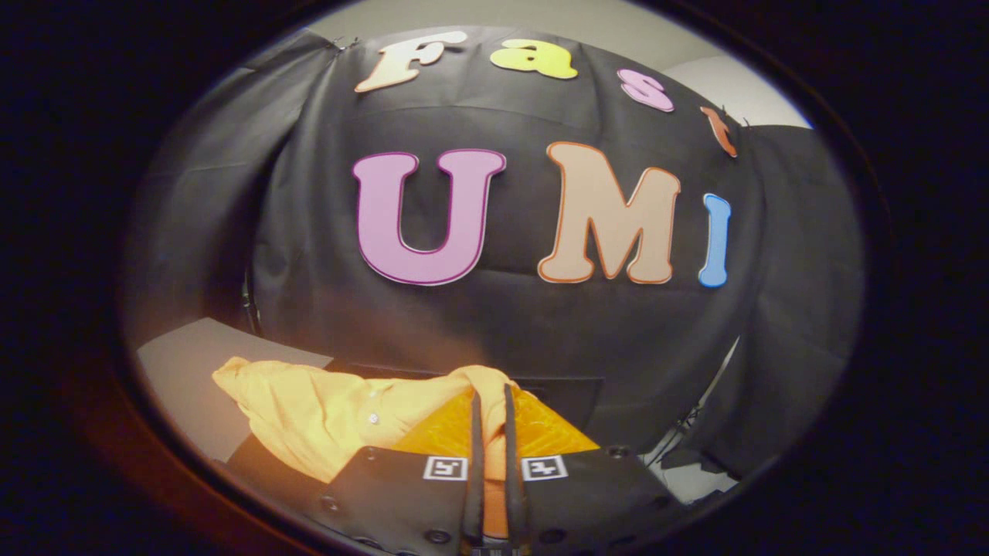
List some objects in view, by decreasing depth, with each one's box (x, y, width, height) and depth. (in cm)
- purple letter: [353, 149, 153, 137], 40.3 cm
- yellow letter: [538, 141, 142, 142], 40.3 cm

